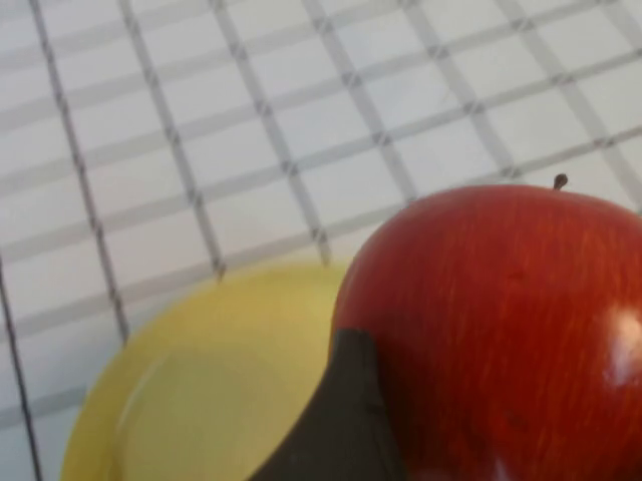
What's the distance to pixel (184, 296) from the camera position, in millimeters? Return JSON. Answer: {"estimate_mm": 277}
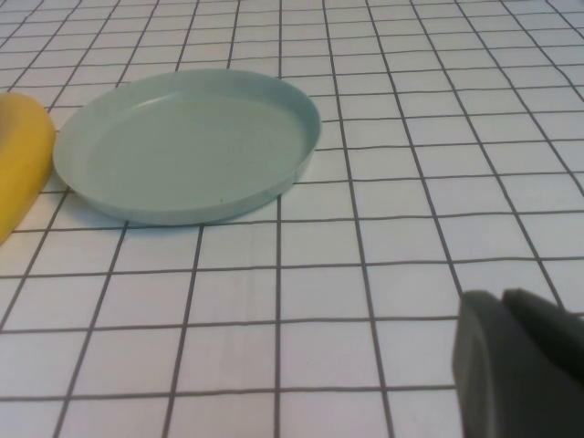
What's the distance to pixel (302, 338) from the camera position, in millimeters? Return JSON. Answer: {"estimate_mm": 288}
